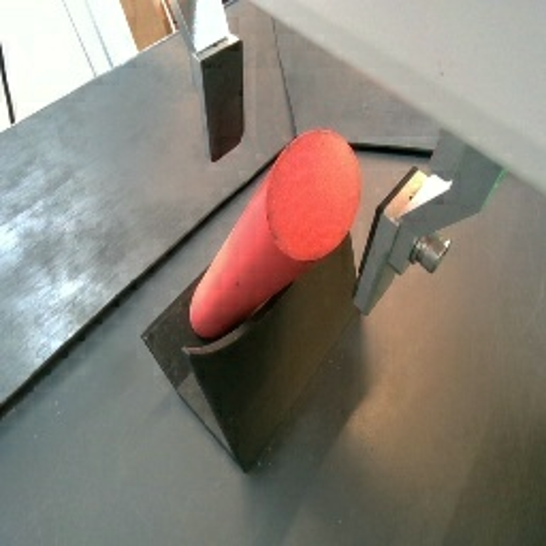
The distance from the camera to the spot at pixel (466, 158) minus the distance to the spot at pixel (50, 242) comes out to -0.264 m.
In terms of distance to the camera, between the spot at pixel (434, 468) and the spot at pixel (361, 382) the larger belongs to the spot at pixel (361, 382).
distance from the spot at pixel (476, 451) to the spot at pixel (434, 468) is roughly 0.021 m
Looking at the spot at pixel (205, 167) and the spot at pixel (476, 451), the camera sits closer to the spot at pixel (476, 451).
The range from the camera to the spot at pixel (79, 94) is 0.407 m.
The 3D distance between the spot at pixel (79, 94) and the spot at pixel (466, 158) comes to 0.452 m.
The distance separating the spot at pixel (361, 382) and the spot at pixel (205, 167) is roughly 0.302 m.
